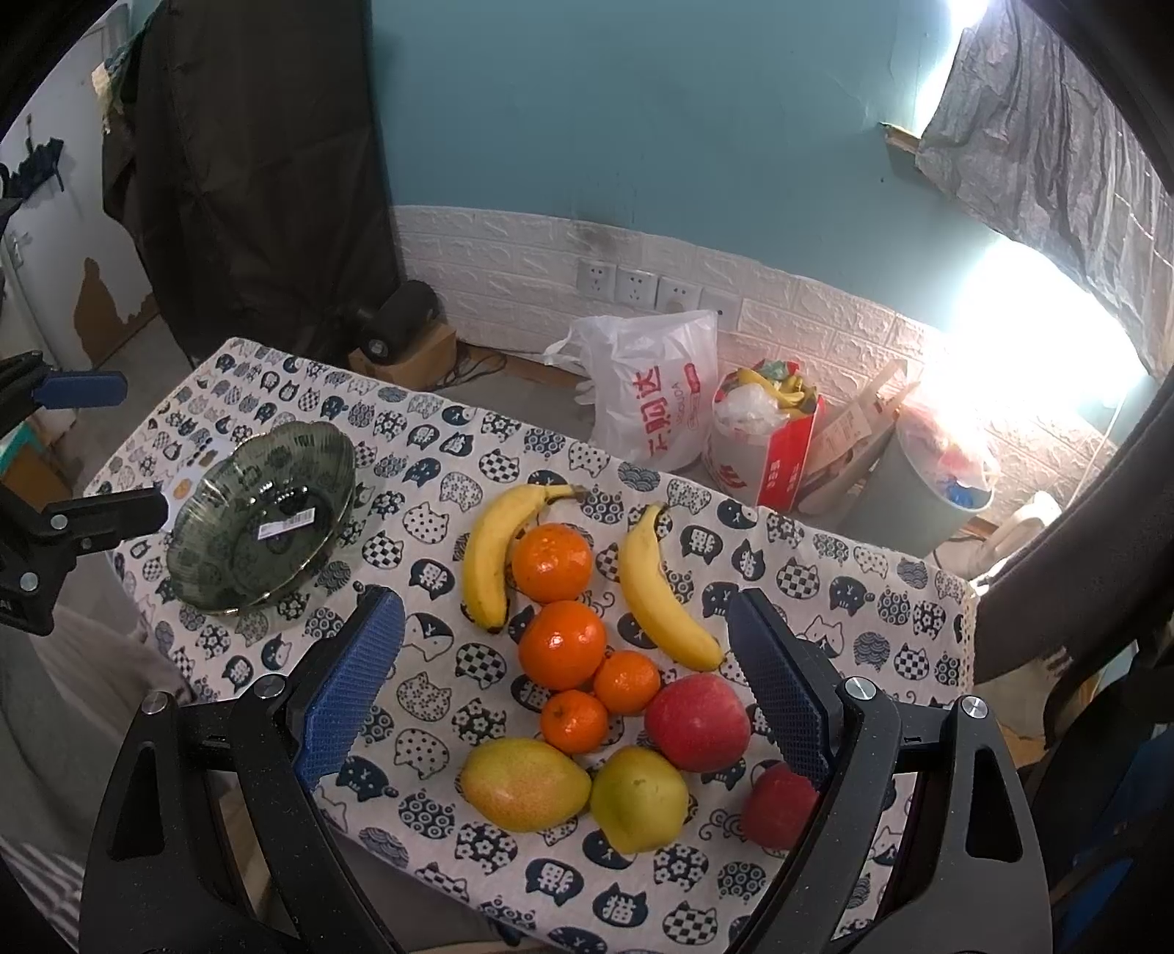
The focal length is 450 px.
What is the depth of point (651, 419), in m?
0.814
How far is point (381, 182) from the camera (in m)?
0.840
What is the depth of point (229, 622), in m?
0.328
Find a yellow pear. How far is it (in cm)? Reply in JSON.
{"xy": [524, 783], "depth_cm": 22.3}
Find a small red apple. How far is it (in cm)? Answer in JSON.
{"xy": [778, 803], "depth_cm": 20.9}
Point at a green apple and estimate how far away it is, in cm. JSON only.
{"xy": [639, 799], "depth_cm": 21.8}
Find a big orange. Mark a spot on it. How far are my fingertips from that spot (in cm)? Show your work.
Where the fingertips would meet: at (571, 600), depth ≈ 12.9 cm
Big orange: at (550, 562), depth ≈ 33.6 cm
Ahead = object depth - fingertip depth = 33.6 - 12.9 = 20.7 cm
Right of the fingertips ≈ -1.4 cm
Down from the fingertips ≈ 2.9 cm
Distance = √(ahead² + right² + down²) = √(20.7² + (-1.4)² + 2.9²) = 20.9 cm
